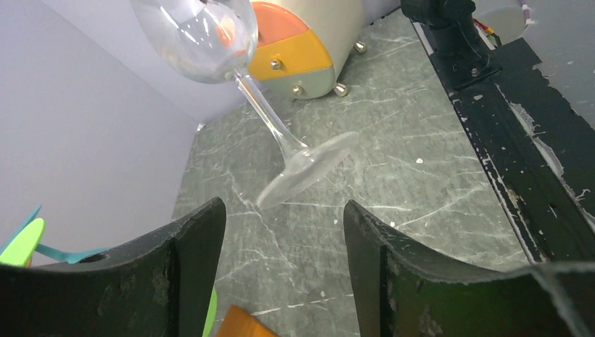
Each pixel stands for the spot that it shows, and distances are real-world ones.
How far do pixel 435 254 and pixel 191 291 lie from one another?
0.078 meters

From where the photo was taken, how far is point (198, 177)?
82.8cm

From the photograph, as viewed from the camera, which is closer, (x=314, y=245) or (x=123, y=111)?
(x=314, y=245)

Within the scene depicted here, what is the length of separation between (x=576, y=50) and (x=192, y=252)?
539 mm

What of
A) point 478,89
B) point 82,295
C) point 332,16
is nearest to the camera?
point 82,295

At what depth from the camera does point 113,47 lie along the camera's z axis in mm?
818

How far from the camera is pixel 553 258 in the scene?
307 millimetres

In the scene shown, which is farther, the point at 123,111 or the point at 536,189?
the point at 123,111

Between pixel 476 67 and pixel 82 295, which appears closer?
pixel 82 295

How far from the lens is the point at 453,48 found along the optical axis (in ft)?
1.634

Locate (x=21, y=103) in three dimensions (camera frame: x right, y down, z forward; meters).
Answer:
(-0.561, -0.136, 0.610)

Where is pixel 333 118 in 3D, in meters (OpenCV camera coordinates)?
(0.076, -0.107, 0.625)

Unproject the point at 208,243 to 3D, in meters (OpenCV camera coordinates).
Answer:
(-0.035, 0.029, 0.119)

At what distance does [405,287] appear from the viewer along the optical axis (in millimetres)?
67

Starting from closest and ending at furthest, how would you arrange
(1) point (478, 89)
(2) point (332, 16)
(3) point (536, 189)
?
(3) point (536, 189) → (1) point (478, 89) → (2) point (332, 16)

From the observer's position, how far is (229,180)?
2.404 ft

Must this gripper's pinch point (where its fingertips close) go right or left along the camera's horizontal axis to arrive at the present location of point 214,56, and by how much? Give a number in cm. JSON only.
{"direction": "left", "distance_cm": 4.3}

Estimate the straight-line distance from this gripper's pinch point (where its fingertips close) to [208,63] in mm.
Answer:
100

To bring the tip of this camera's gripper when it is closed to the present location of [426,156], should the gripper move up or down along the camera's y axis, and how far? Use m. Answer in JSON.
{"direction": "up", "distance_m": 0.039}

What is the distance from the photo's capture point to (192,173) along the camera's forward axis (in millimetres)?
859

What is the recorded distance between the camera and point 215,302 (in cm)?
54.8

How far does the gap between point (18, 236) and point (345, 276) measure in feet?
1.190

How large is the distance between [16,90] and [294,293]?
2.243ft

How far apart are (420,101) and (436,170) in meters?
0.143

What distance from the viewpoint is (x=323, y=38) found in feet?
1.723

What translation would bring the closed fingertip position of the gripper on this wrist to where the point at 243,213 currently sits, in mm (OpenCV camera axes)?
(-105, 73, 487)

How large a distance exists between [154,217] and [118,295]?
0.787 m
